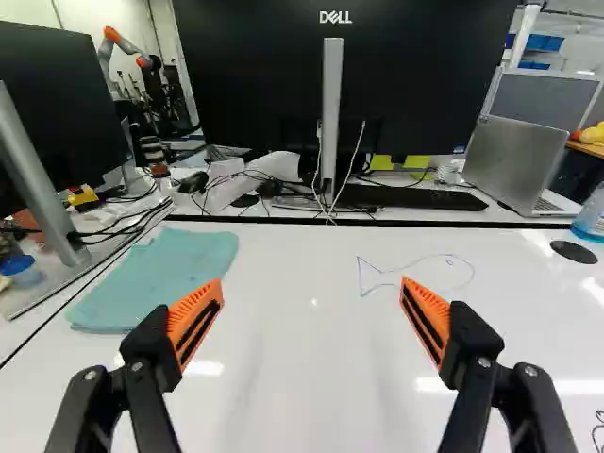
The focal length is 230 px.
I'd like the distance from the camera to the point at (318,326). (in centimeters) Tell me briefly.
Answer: About 35.2 centimeters from the camera.
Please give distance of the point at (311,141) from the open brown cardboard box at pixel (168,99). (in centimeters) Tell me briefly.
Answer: This image doesn't seem to have an open brown cardboard box in it.
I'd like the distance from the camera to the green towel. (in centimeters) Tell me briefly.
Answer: About 41.1 centimeters.
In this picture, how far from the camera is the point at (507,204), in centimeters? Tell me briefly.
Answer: It's roughly 66.9 centimeters from the lens.
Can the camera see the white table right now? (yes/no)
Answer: Yes
